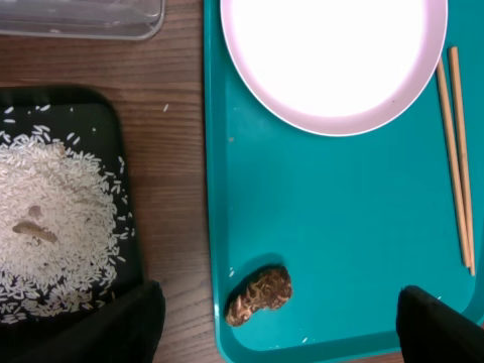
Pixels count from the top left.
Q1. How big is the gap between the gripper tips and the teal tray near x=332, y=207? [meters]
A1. 0.22 meters

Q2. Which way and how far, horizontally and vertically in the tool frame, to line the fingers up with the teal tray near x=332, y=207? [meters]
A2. right 0.05 meters, down 0.08 meters

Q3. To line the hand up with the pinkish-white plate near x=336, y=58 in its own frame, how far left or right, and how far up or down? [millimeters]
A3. right 46 millimeters, up 44 millimeters

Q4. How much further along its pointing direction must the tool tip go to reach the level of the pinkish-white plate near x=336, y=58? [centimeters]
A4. 23 centimeters

